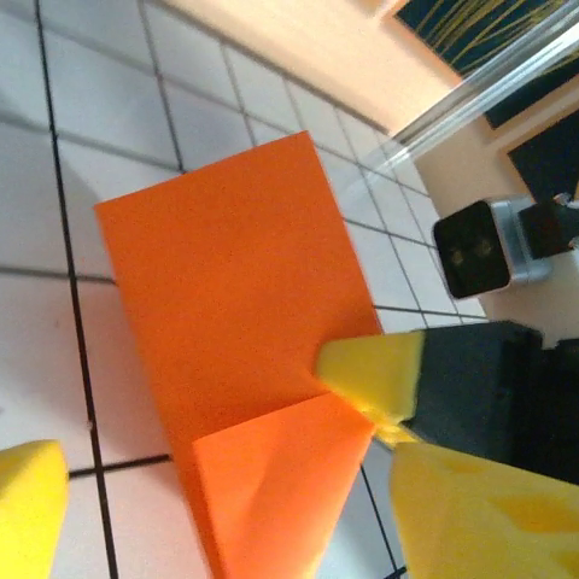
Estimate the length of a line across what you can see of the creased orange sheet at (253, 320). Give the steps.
Physical span ≈ 15.2 cm
Edge pixels: (204, 168), (325, 543)
Span in the image = √((325 - 204)² + (543 - 168)²) = 394 px
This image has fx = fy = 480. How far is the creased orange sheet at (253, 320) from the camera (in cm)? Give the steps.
Distance from the camera = focal length × physical span / span in the image = 480 × 15.2 / 394 = 18.5 cm
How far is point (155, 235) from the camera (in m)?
0.191
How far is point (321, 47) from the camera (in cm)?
58.4
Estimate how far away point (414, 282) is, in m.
0.541
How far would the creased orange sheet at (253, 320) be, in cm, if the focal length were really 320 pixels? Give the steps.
Distance from the camera = focal length × physical span / span in the image = 320 × 15.2 / 394 = 12.3 cm
